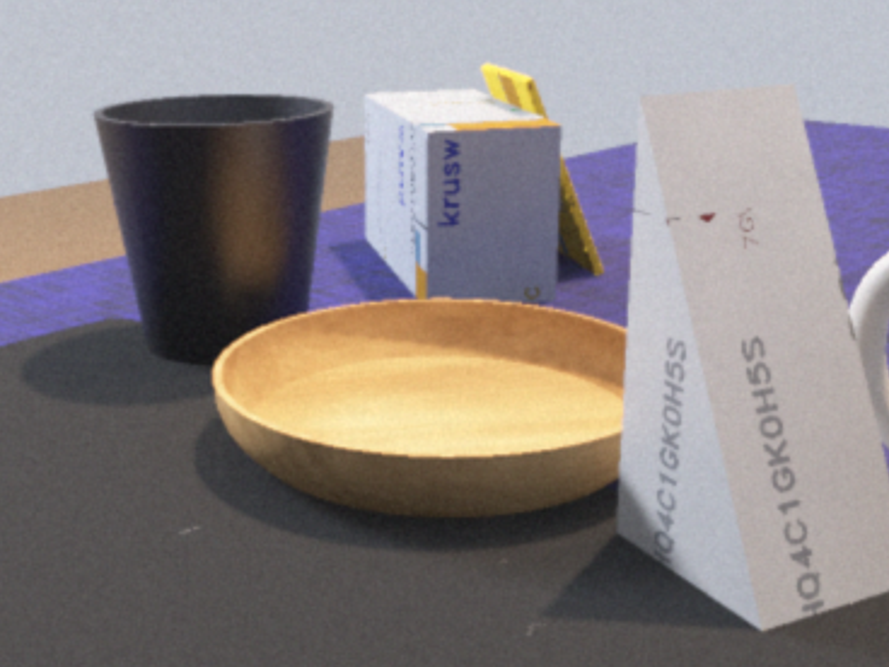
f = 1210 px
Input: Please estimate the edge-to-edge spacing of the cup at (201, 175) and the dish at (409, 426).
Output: 1.9 cm.
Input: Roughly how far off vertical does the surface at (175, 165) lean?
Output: 8°.
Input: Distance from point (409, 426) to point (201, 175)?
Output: 11.2 cm.
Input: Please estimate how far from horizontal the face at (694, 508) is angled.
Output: 90°.
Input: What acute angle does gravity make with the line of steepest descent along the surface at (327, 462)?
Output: 9°.
